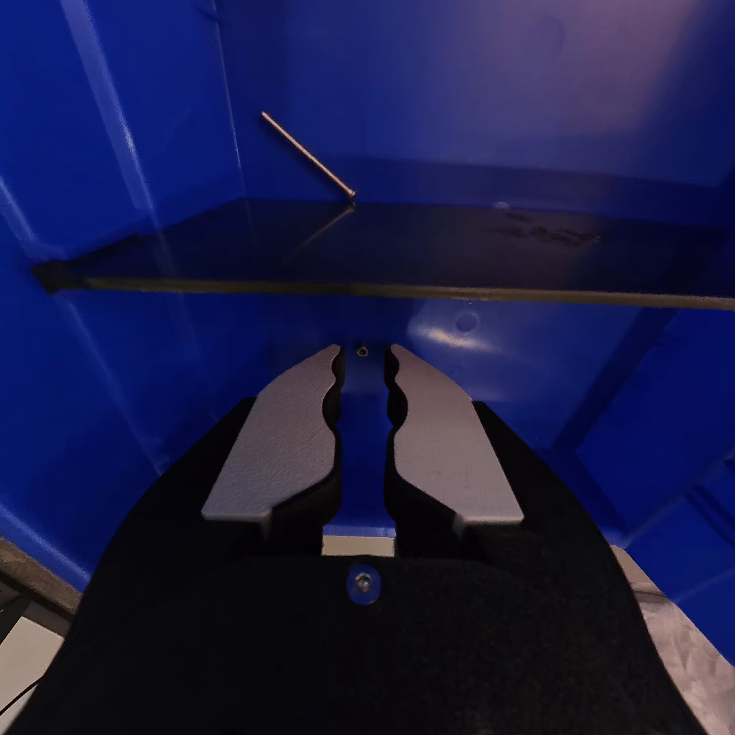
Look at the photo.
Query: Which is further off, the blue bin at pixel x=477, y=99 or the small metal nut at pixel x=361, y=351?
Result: small metal nut
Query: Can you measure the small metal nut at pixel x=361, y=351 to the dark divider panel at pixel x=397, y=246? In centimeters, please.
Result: 8.4
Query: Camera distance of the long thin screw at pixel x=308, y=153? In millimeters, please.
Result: 97
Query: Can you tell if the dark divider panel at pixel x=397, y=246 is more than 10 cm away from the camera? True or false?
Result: False
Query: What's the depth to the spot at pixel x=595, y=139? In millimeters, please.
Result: 97
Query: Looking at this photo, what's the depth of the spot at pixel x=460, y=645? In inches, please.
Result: 1.7
